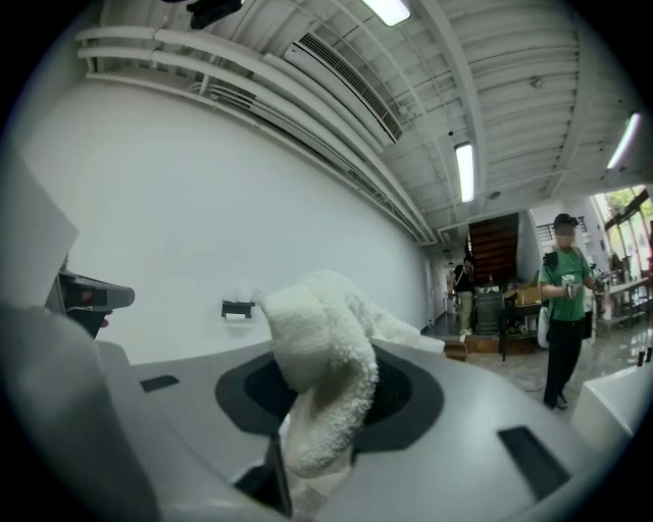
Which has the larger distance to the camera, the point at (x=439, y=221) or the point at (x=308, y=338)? The point at (x=439, y=221)
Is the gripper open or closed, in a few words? Hard to tell; fluffy material covers it.
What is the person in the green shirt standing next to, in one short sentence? The person is standing next to a table with things on it.
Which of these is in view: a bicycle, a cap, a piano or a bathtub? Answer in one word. Cap
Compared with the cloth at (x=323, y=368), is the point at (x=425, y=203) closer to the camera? No
